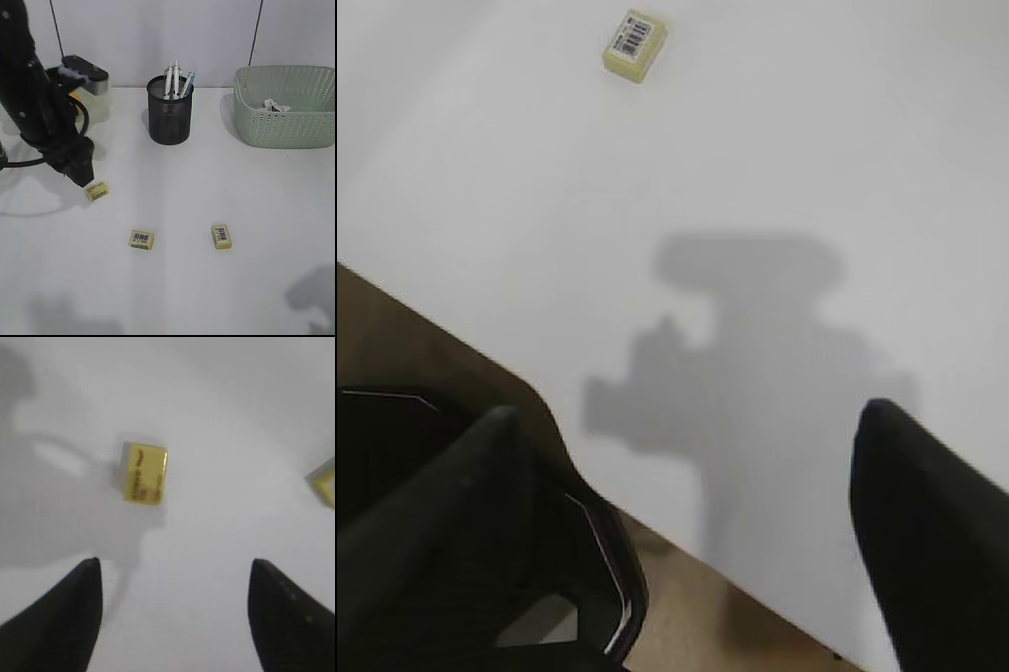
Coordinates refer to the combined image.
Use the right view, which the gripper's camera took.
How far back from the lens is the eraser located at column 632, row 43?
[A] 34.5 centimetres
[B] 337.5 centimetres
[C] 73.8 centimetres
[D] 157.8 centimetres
[A] 34.5 centimetres
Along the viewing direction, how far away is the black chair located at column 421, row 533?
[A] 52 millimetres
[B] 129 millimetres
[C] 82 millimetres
[C] 82 millimetres
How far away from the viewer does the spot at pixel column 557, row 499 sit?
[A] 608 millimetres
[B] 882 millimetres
[B] 882 millimetres
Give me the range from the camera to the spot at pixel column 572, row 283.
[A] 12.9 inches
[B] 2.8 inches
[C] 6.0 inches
[A] 12.9 inches
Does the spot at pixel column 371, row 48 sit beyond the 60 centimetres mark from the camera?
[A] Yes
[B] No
[B] No
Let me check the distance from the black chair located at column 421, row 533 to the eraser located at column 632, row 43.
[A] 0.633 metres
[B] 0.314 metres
[B] 0.314 metres
